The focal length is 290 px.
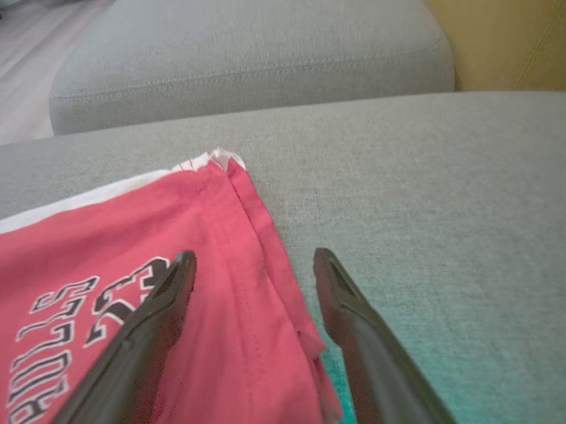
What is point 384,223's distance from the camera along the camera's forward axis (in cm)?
14.6

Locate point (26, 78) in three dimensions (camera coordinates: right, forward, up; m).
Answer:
(-1.312, 1.374, 0.697)

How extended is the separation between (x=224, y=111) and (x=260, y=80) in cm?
5.5

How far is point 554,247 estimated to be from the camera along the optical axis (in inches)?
5.27

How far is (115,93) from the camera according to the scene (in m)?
0.37

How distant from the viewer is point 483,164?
17.6cm

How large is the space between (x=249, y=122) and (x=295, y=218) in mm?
111

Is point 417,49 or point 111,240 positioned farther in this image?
point 417,49

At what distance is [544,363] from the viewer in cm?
10.1

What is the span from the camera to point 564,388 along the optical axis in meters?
0.10

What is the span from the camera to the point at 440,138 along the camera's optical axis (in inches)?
7.77

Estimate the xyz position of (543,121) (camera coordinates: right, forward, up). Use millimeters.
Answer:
(171, 208, 60)

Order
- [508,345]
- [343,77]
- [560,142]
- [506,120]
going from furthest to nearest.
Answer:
[343,77], [506,120], [560,142], [508,345]

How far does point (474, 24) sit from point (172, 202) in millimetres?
454

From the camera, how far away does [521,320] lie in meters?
0.11

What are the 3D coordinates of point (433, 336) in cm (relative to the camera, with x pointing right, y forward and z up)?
(5.4, 10.6, -4.5)

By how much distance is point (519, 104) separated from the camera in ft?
0.74

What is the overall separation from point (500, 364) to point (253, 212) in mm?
111

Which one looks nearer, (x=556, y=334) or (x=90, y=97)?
(x=556, y=334)

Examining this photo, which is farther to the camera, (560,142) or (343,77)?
(343,77)

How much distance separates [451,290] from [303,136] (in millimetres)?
132

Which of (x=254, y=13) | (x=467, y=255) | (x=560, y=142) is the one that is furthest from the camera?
(x=254, y=13)

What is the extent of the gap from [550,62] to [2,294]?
0.51 meters
